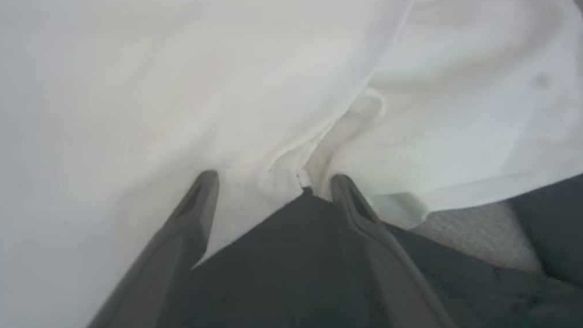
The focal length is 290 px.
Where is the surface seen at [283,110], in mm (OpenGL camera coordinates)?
(-3, 21, -114)

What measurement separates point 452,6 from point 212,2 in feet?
0.336

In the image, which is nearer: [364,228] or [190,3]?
[364,228]

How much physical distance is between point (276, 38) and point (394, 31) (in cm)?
4.8

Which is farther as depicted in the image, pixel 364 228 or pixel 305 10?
pixel 305 10

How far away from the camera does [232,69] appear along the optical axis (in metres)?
0.114

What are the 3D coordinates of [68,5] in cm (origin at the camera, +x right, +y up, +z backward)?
(-10.2, 7.3, -11.7)

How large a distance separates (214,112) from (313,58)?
0.045 meters

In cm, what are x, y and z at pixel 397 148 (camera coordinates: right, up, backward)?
(4.0, 0.6, -11.1)

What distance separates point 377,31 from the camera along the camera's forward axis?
4.61 inches

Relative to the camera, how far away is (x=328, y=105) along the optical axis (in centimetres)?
11.4

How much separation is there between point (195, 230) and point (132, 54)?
0.086 meters

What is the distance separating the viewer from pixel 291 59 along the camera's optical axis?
0.113 metres

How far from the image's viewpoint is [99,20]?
118 millimetres

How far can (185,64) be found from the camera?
0.116 meters

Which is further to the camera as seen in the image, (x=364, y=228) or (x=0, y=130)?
(x=0, y=130)

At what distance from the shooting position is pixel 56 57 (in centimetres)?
11.5

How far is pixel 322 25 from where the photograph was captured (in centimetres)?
11.6

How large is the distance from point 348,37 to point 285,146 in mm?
50

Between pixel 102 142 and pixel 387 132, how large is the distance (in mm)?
115

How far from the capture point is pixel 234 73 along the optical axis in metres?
0.114
